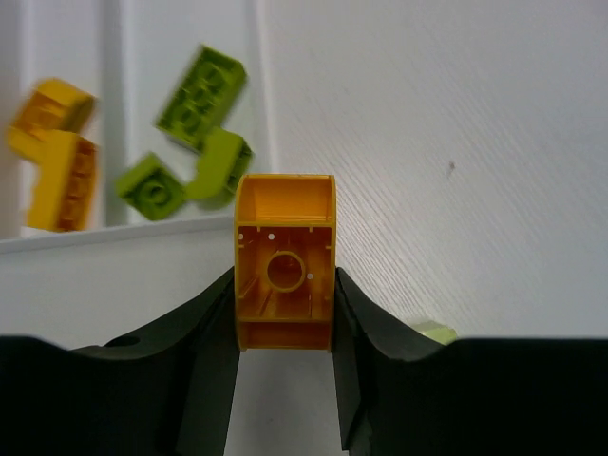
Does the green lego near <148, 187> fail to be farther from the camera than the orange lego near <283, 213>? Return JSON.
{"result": "no"}
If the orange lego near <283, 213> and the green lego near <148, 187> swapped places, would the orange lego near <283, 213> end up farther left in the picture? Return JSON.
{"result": "yes"}
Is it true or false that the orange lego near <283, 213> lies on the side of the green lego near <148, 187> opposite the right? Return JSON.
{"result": "false"}
